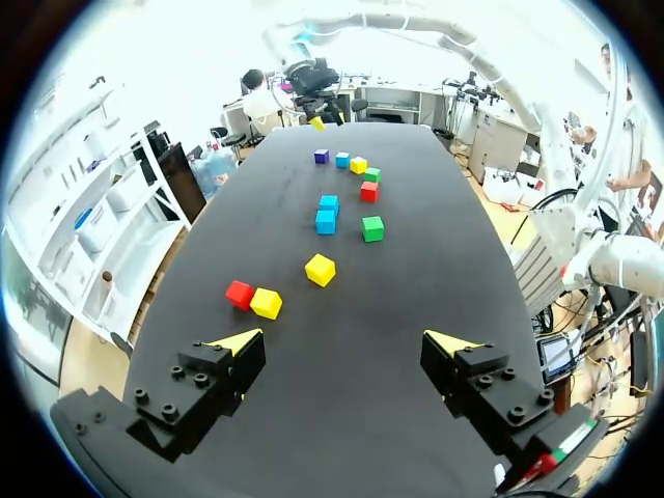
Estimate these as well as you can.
Input: If the arm on the image's left takes whichever of the two is further left, which does it take, the green cube @ (x=371, y=225) or the red cube @ (x=241, y=293)?
Output: The red cube.
Input: Shove the red cube @ (x=241, y=293) away from the green cube @ (x=371, y=225): does it go right or left in this picture?
Output: Left.
